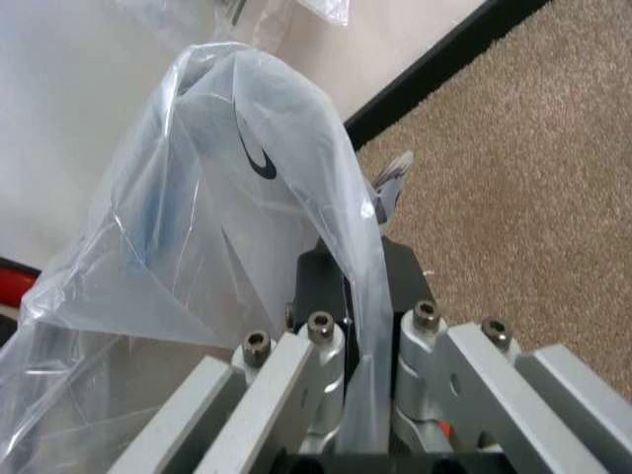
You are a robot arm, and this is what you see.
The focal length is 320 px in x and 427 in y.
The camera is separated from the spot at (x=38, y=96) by 0.438 m.
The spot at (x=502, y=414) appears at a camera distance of 0.061 m.
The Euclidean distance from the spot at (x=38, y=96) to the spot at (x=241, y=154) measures 0.474 m.
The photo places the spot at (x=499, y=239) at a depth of 0.362 m.
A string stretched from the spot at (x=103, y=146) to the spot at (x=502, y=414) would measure 0.595 m.
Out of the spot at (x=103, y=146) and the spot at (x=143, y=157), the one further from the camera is the spot at (x=103, y=146).
